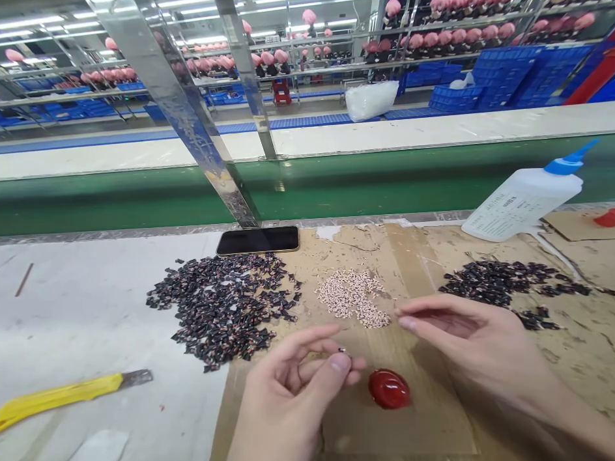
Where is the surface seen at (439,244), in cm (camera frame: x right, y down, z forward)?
(24.1, 3.4, 37.0)

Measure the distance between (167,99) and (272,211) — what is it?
1.012 feet

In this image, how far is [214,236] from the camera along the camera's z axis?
0.433 meters

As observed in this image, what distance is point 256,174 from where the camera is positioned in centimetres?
62.8

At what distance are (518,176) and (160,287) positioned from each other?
0.595 metres

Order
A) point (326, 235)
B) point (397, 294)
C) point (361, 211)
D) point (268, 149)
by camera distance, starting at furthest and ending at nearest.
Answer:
point (268, 149)
point (361, 211)
point (326, 235)
point (397, 294)

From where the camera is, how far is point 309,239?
40.3cm

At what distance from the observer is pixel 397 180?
54.9 cm

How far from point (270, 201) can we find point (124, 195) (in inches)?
20.94

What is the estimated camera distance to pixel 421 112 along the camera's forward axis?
311.7cm

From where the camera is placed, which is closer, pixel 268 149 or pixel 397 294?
pixel 397 294

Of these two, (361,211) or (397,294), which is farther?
(361,211)

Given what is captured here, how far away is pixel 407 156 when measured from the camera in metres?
0.643

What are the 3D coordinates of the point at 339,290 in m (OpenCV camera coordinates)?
(0.050, 0.124, 0.314)

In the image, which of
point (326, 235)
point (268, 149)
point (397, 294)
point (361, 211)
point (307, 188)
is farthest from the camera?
point (268, 149)

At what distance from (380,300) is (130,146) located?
1.345 meters

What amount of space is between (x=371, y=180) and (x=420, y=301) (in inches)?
18.08

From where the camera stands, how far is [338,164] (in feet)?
2.122

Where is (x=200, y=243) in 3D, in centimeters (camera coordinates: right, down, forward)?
(-22.4, 3.6, 42.1)

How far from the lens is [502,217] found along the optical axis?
0.321 m

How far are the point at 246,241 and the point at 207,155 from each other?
0.775 feet

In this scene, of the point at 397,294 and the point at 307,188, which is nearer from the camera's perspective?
the point at 397,294

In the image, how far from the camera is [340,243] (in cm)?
38.9
